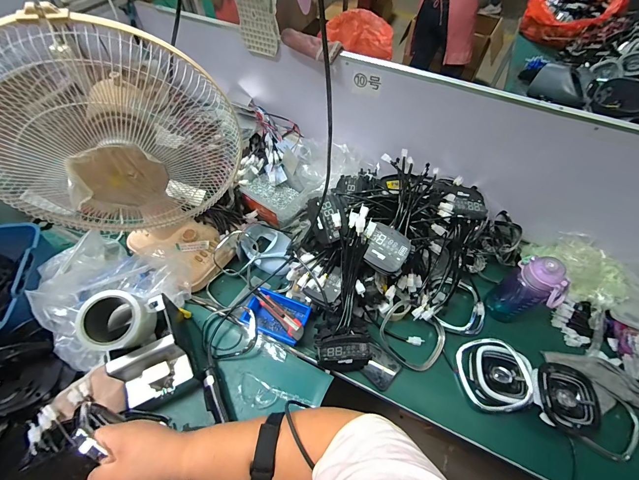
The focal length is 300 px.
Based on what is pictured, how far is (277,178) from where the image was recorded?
928 millimetres

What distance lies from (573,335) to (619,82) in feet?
2.251

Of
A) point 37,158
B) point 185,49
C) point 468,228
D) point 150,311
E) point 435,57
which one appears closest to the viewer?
point 37,158

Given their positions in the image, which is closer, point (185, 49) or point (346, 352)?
point (346, 352)

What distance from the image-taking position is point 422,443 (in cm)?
126.3

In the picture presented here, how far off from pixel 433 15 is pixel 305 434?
2248mm

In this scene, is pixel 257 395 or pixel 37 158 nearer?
pixel 37 158

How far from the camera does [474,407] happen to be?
68.0 centimetres

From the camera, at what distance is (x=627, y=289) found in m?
0.791

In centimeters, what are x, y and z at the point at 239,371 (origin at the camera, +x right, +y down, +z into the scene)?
(-18.5, 30.6, 69.6)

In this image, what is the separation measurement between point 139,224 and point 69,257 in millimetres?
232

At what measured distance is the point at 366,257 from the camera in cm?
67.0

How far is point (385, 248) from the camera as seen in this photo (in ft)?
2.169

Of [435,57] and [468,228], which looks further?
[435,57]

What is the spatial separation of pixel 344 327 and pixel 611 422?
601mm

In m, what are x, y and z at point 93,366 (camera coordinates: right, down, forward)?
(-0.507, 0.284, 0.670)

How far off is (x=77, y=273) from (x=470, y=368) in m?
0.944

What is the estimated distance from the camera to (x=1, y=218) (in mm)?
845

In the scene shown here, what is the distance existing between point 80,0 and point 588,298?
60.29 inches

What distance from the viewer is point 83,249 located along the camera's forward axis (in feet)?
2.609

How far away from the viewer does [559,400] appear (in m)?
0.638

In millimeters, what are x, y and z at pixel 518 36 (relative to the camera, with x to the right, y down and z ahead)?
(1148, -1174, 1730)

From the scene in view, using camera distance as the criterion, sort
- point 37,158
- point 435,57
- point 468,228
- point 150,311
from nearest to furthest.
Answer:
point 37,158 < point 150,311 < point 468,228 < point 435,57
